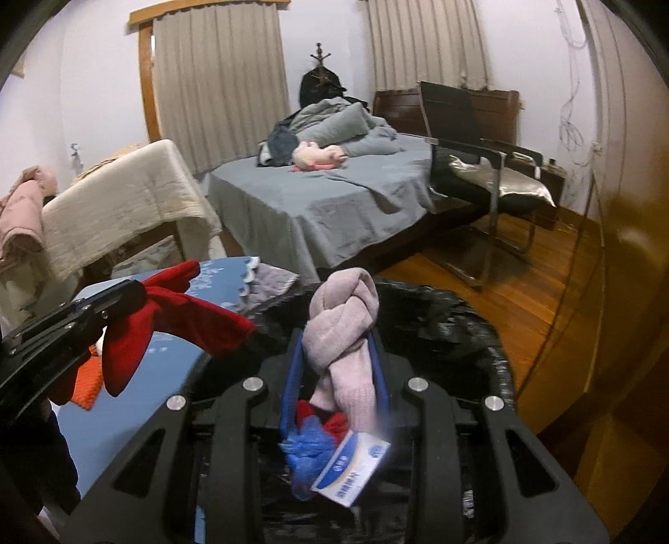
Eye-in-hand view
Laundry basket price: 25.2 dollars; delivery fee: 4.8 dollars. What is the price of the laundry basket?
25.2 dollars

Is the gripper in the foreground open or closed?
The gripper is open.

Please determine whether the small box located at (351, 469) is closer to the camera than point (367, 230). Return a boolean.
True

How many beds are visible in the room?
There is one bed.

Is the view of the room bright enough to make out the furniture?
Yes, the room is lit well enough to see the furniture clearly.

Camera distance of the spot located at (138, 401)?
Roughly 22.3 cm

